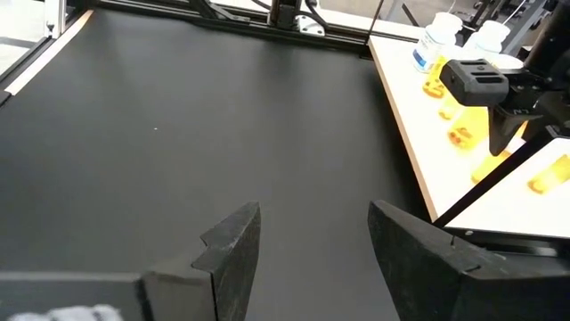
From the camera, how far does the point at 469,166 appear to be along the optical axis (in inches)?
14.02

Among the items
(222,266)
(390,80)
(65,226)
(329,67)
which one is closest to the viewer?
(222,266)

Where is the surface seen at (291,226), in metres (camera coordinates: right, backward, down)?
(0.006, -0.312, 0.069)

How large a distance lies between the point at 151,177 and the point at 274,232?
14.9 cm

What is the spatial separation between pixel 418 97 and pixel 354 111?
0.315 feet

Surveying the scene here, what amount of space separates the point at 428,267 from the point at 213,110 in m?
0.374

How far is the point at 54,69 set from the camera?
39.9 centimetres

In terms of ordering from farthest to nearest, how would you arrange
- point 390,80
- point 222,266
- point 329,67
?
point 329,67 → point 390,80 → point 222,266

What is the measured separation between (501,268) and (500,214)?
32.2 cm

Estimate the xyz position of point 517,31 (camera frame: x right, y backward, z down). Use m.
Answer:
(2.190, -2.703, -1.231)

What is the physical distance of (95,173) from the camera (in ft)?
1.016

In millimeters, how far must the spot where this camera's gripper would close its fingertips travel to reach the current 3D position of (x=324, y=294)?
197

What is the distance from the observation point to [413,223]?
0.083m

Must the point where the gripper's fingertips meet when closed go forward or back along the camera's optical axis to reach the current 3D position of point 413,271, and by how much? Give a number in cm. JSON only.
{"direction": "back", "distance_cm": 3.4}

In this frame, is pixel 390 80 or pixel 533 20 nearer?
pixel 390 80

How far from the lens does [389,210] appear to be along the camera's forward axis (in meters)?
0.092

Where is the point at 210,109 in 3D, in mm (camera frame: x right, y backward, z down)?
(-106, -404, -73)

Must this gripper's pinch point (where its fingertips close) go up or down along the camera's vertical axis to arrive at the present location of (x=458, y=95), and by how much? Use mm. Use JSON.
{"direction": "up", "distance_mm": 75}

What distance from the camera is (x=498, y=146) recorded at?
29.3 centimetres

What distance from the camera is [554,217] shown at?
32.3 cm

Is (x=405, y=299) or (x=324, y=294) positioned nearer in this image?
(x=405, y=299)

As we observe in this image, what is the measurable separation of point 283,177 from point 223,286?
288mm

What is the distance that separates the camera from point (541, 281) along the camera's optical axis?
4.2cm

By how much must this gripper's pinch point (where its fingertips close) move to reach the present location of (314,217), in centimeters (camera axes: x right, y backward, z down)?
(2.2, -21.5, 4.4)

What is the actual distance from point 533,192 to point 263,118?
0.353 m

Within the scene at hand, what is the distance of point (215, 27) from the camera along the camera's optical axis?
54.0cm

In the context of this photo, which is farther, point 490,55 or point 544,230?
point 490,55
